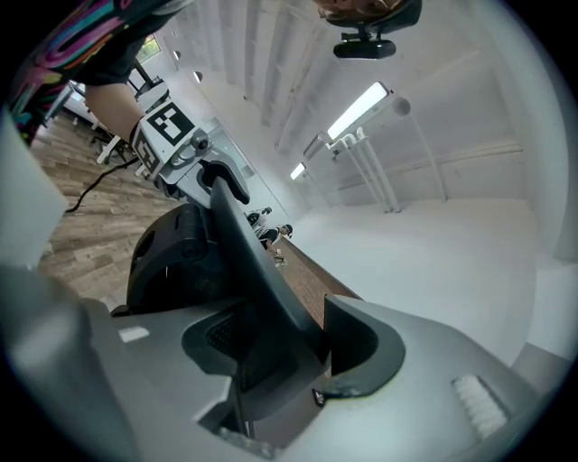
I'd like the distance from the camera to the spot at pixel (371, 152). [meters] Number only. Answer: 1.5
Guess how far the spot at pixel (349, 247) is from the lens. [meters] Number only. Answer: 1.9
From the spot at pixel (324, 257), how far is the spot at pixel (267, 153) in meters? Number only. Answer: 4.6
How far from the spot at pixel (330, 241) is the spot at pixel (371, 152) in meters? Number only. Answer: 1.6
